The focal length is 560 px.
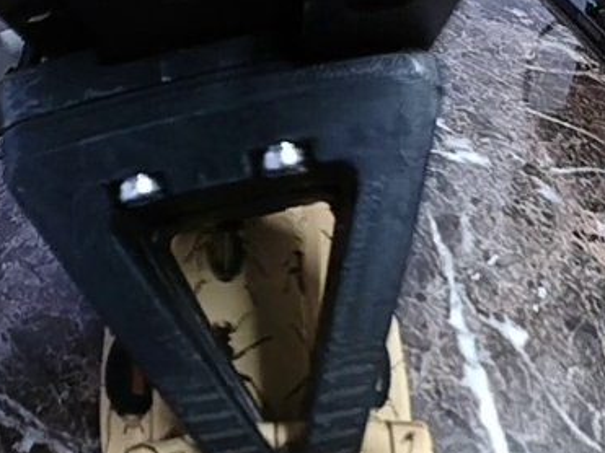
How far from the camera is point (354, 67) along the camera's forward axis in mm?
75

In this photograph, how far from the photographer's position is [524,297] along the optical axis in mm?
146

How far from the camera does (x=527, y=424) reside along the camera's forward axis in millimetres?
117

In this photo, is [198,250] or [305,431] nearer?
[305,431]

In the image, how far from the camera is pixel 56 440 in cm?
11.2

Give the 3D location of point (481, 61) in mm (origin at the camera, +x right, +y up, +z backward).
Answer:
(87, 81, -255)

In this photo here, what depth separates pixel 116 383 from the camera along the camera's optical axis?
107mm

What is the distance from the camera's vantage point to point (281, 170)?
3.11 inches

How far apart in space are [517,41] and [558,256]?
0.166 meters

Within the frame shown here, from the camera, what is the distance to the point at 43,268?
0.152 m

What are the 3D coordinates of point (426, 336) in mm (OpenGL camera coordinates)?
(31, -27, -136)

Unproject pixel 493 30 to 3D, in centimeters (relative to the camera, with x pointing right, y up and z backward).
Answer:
(10.5, 10.9, -28.5)

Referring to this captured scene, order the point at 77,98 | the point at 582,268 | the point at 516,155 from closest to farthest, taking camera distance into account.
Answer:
the point at 77,98 → the point at 582,268 → the point at 516,155

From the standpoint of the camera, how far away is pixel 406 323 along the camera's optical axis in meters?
0.140

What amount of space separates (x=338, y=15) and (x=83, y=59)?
0.038 meters

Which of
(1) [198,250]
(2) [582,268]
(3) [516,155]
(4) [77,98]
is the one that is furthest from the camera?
(3) [516,155]

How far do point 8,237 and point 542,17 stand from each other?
313 millimetres

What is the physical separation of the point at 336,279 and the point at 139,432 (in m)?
0.049

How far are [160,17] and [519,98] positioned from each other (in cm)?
20.0

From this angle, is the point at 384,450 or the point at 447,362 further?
the point at 447,362

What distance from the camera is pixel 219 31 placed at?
0.241ft

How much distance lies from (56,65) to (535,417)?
122mm

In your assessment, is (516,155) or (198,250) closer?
(198,250)
